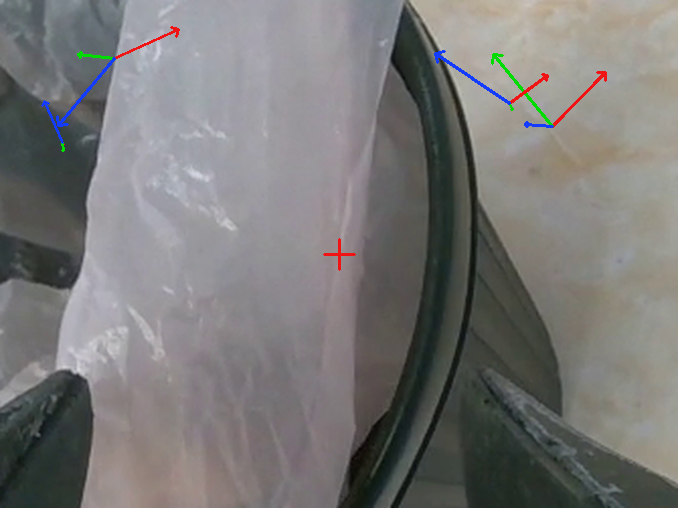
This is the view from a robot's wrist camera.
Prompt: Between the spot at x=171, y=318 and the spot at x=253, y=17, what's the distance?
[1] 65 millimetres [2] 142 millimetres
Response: 1

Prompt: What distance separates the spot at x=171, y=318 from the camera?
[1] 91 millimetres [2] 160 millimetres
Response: 2

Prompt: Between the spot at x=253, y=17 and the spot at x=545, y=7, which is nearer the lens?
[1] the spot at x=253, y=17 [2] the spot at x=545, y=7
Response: 1

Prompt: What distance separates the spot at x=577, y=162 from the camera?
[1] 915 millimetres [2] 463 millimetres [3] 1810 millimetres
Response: 2

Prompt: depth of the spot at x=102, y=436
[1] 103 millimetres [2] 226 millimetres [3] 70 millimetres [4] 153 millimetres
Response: 4

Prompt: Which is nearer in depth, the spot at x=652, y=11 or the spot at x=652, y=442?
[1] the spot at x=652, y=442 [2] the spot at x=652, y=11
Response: 1

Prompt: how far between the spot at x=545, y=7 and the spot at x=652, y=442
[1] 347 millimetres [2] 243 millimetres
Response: 2

